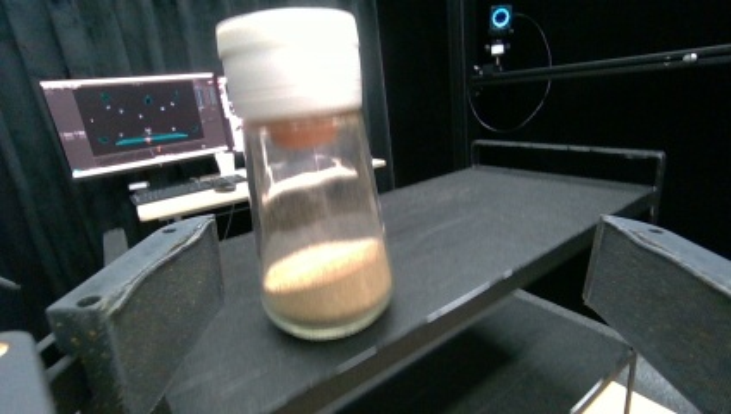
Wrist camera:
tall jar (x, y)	311,199
